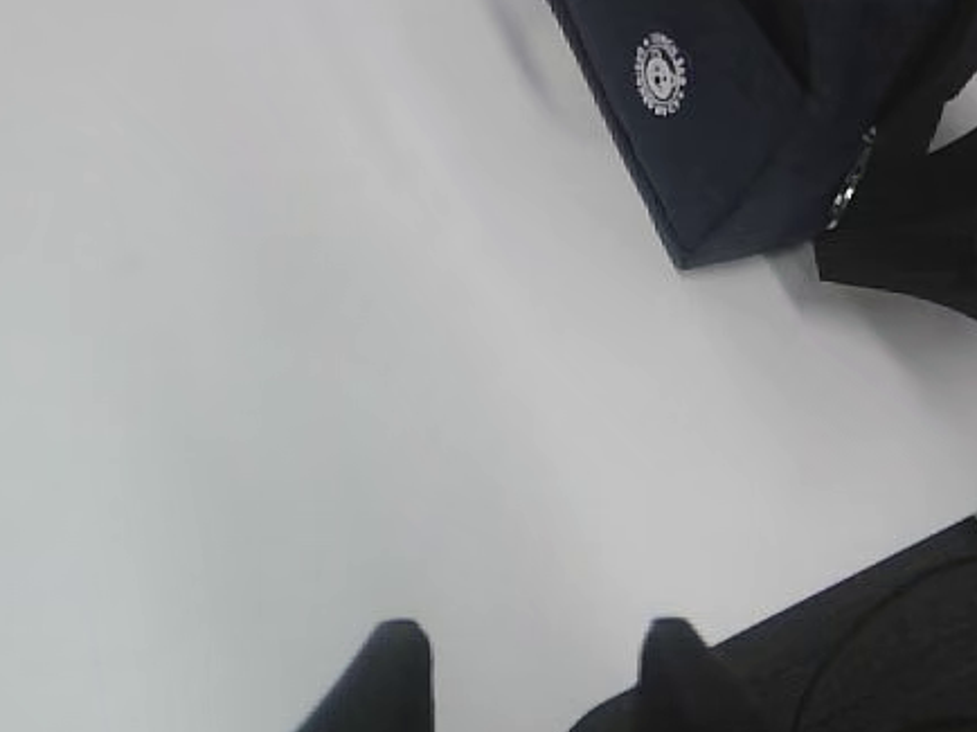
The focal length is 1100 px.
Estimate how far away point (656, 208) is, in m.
0.53
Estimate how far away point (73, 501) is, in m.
0.48
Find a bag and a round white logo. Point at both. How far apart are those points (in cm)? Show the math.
Bag: at (748, 37), depth ≈ 42.7 cm
Round white logo: at (658, 55), depth ≈ 48.2 cm
Difference in the image plane ≈ 2.9 cm
Depth difference = 48.2 − 42.7 = 5.5 cm
Distance = √(difference in the image plane² + depth difference²) = √(2.9² + 5.5²) = 6.2 cm
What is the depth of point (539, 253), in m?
0.54
